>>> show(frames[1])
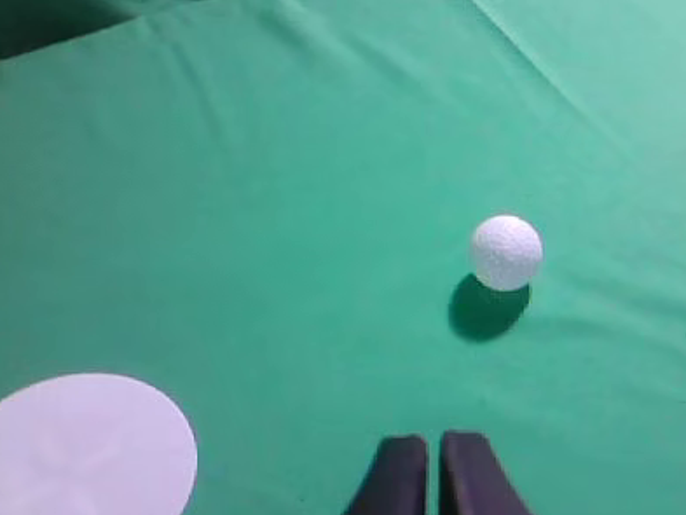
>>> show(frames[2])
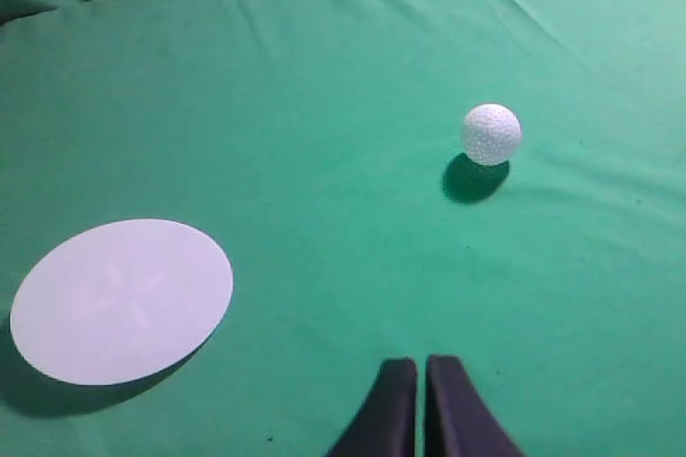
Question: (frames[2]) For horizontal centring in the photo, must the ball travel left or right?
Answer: left

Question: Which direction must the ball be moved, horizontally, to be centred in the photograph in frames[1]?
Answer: left

